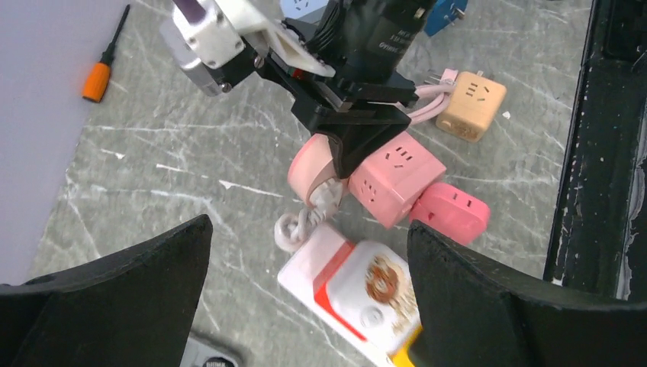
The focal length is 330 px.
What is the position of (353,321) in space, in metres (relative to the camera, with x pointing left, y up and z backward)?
(-0.021, -0.094, -0.227)

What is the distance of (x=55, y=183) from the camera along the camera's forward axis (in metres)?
0.526

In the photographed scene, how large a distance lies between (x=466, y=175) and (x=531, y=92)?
0.135m

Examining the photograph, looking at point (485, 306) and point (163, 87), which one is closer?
point (485, 306)

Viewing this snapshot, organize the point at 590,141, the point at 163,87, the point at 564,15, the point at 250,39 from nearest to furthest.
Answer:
the point at 250,39, the point at 590,141, the point at 564,15, the point at 163,87

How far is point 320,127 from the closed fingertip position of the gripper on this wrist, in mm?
71

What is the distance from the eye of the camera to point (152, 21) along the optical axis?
55.8 cm

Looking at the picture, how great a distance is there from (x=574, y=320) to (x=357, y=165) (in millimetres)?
238

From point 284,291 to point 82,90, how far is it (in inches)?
18.26

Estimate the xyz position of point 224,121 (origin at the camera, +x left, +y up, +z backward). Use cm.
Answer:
(14.7, 9.5, -49.5)

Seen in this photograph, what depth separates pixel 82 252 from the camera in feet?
1.642

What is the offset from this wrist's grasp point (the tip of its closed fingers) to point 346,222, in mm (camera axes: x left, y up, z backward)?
(-38, -31, -282)

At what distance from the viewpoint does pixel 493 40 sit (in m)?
0.438

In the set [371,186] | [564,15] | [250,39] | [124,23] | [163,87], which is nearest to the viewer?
[250,39]

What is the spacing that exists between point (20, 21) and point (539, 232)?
714mm

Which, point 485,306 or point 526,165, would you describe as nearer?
point 485,306

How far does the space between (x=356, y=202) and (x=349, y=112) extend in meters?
0.250

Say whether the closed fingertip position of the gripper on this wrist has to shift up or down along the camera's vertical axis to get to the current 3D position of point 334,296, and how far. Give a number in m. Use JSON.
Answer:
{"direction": "down", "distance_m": 0.061}

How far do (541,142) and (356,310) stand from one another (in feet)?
1.094

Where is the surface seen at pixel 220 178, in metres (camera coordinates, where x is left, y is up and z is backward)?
(0.149, 0.010, -0.478)

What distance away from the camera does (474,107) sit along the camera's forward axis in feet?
1.214

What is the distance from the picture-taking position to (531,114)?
0.411 m

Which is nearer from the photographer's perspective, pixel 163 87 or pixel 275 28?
pixel 275 28

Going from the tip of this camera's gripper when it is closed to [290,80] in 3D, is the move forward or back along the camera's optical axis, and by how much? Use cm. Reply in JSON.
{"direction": "forward", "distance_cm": 3.8}

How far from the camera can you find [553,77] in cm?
41.4

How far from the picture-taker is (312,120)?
184 millimetres

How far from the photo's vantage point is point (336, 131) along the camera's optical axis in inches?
8.20
